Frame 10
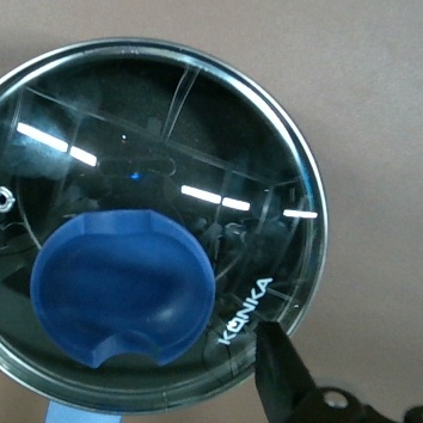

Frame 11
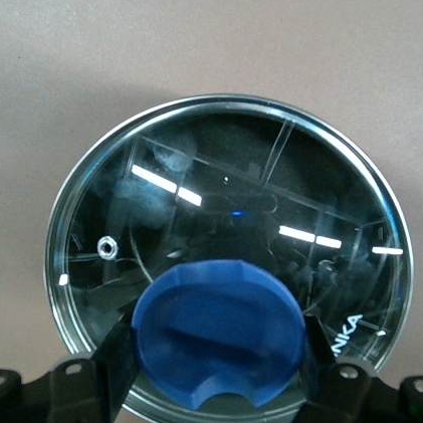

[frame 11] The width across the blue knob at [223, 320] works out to 6 cm.
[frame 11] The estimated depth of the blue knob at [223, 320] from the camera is 14 cm.
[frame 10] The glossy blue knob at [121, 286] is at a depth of 16 cm.
